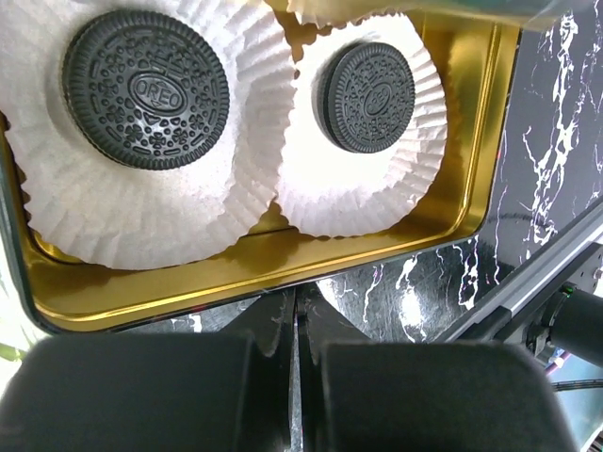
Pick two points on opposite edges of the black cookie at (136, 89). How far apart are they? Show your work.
Physical size ≈ 4.3 cm
Edge pixels: (63, 89), (228, 89)
Size in the image = 228 − 63 = 165 px
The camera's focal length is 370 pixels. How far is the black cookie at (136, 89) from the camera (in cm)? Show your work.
Distance = focal length × physical size / size in the image = 370 × 4.3 / 165 = 9.6 cm
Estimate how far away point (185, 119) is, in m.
0.106
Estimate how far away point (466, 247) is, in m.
0.265
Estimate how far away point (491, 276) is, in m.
0.299
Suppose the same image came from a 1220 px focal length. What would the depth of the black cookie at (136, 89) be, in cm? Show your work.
Distance = focal length × physical size / size in the image = 1220 × 4.3 / 165 = 31.8 cm
